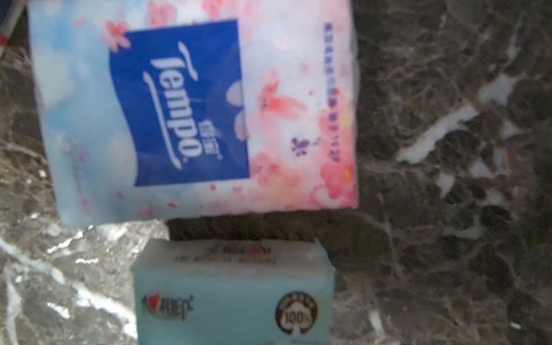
farther target (the pink pack at (193, 89), the spot at (357, 28))	the spot at (357, 28)
Distance (the teal pack at (229, 300), the spot at (100, 299))	5.9 centimeters
the spot at (100, 299)/the teal pack at (229, 300) farther from lens	the spot at (100, 299)
